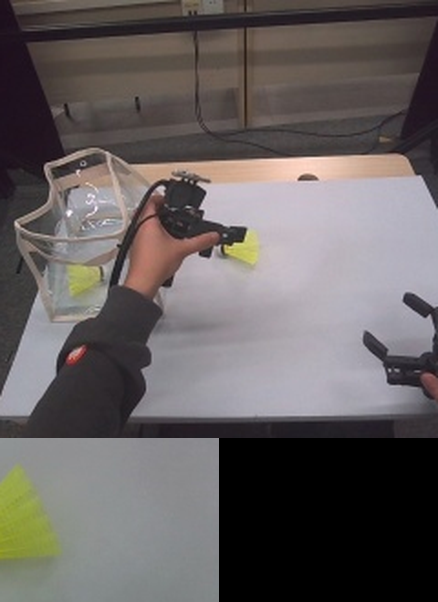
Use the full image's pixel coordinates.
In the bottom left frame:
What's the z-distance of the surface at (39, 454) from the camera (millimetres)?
277 millimetres
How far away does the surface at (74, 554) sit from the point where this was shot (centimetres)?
25.3 centimetres
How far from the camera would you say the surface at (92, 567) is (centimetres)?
25.5 centimetres
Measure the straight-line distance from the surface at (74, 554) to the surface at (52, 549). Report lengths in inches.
1.7 inches
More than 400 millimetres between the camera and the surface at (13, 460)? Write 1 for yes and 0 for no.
0
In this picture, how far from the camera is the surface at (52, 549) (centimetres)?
21.1 centimetres
